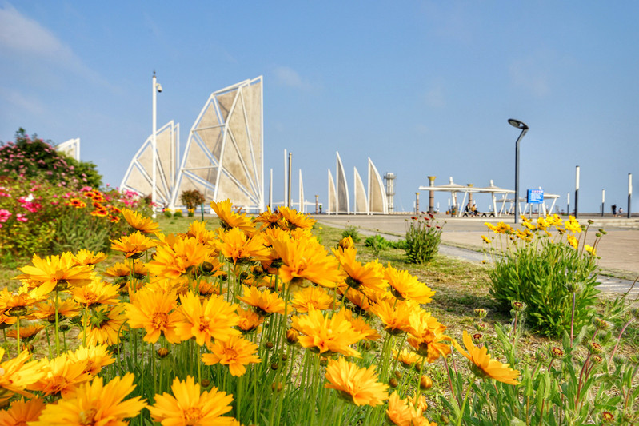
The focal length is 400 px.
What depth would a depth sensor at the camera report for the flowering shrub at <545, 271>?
2.49 m
